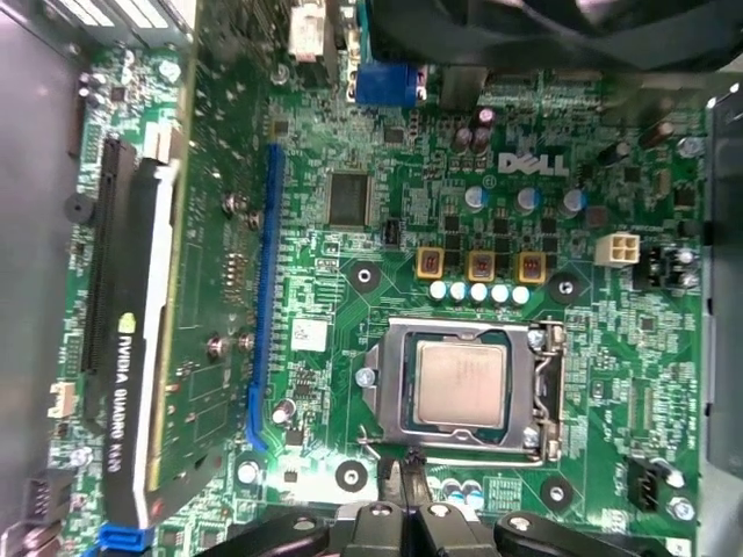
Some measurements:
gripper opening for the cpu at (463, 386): 1.3 inches
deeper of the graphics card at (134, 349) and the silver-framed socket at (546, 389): The silver-framed socket
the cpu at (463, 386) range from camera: 6.5 inches
